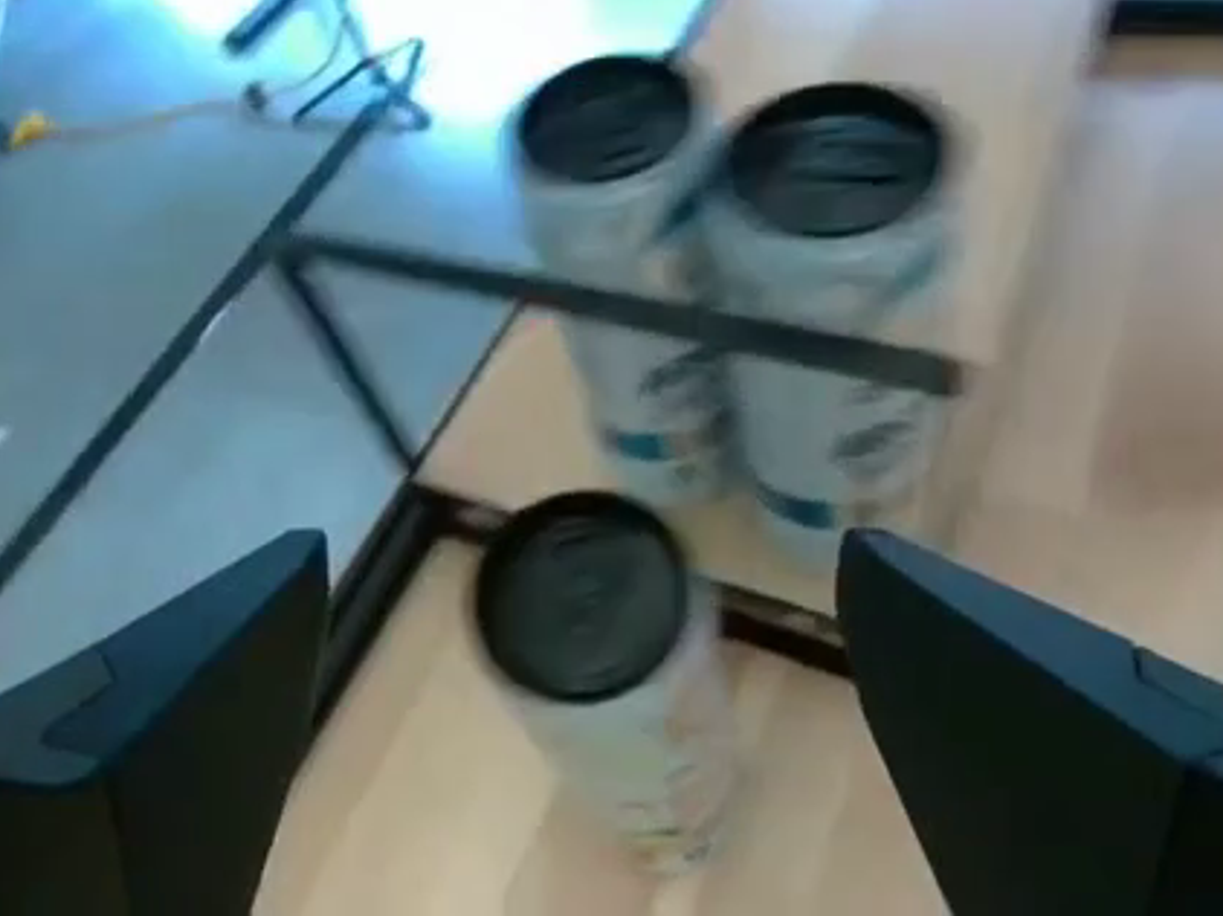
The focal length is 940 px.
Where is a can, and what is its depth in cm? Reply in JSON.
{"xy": [589, 601], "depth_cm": 21.2}
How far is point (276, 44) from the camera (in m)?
2.729
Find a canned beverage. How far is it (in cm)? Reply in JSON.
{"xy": [821, 210], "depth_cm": 20.8}
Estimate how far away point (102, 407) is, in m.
1.921
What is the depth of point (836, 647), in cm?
34.1
